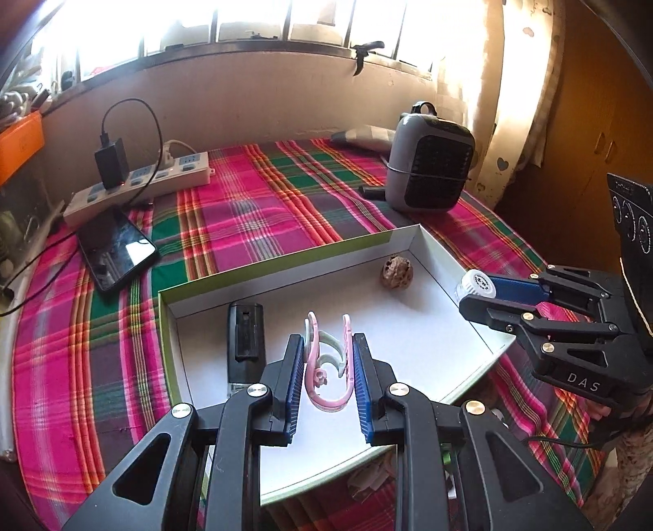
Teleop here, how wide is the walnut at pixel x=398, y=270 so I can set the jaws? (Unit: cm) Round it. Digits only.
3
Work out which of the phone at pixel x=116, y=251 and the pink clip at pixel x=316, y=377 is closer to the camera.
pink clip
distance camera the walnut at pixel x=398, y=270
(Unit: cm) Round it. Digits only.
20
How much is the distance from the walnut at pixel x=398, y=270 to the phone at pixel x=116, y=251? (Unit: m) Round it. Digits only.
0.28
